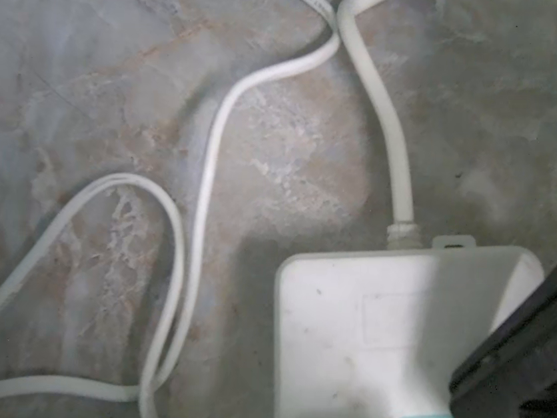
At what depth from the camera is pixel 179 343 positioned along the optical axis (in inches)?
6.16

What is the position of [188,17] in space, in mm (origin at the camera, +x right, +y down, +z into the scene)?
(-30, -65, 188)

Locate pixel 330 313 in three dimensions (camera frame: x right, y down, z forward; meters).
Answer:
(0.015, 0.027, 0.123)

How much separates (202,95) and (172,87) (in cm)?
1.2

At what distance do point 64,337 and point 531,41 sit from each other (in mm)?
191

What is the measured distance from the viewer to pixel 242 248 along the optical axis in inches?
6.37

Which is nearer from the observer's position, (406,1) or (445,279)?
(445,279)

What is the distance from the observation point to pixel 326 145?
16.4 cm

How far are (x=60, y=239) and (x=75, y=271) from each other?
0.012m

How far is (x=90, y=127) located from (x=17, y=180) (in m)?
0.030

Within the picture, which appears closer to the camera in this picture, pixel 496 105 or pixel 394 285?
pixel 394 285

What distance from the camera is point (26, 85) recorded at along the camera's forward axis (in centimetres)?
19.5

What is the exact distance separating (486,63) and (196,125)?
108 millimetres

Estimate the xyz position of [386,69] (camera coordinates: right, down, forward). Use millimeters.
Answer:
(40, -48, 166)

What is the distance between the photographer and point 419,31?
0.545 feet

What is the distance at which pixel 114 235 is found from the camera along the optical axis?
0.173 m

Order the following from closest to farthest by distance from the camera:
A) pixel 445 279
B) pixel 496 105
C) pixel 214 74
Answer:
1. pixel 445 279
2. pixel 496 105
3. pixel 214 74

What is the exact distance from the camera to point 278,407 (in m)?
0.122

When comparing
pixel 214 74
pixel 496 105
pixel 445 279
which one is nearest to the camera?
pixel 445 279

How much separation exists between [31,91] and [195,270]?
87 mm

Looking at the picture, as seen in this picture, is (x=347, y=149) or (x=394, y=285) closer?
(x=394, y=285)

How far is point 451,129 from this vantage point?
155mm

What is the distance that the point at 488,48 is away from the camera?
0.520 ft
